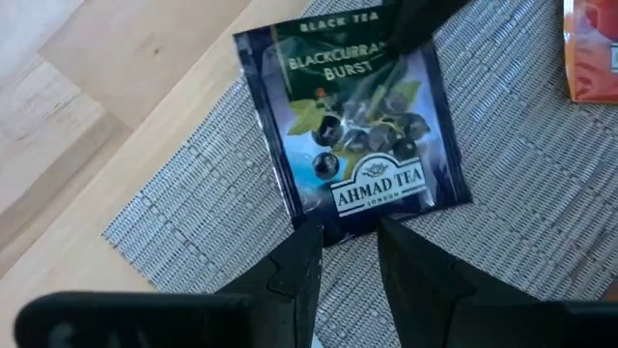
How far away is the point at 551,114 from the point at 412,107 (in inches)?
2.40

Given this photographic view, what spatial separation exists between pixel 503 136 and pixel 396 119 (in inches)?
1.81

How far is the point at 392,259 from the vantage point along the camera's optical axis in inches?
3.23

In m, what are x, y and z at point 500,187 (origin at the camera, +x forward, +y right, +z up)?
(0.121, 0.073, -0.004)

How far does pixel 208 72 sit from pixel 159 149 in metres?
0.03

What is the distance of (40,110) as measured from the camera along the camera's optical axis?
0.11 meters

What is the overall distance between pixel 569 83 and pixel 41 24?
0.674 ft

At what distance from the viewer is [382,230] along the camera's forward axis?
3.72 inches

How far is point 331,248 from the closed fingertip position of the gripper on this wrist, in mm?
9

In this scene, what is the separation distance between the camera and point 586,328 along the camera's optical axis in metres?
0.04

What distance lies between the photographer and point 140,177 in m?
0.11

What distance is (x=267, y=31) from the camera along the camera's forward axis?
10.9 centimetres

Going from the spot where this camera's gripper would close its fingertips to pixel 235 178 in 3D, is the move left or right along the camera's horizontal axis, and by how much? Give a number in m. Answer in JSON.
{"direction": "left", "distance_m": 0.038}

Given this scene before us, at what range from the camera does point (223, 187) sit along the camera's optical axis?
115mm

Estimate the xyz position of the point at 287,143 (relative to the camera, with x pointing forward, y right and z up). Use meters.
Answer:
(0.109, -0.009, 0.012)

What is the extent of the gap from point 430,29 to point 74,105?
0.13 m

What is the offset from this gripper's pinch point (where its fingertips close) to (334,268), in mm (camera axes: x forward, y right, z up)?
(4, -2, -14)

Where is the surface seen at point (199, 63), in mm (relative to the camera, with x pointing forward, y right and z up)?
(118, -43, 43)

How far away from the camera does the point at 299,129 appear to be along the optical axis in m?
0.11

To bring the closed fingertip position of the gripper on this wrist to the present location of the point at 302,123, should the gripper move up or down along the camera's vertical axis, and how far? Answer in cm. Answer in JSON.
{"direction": "up", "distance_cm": 3.8}

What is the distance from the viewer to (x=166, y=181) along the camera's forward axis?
114 millimetres
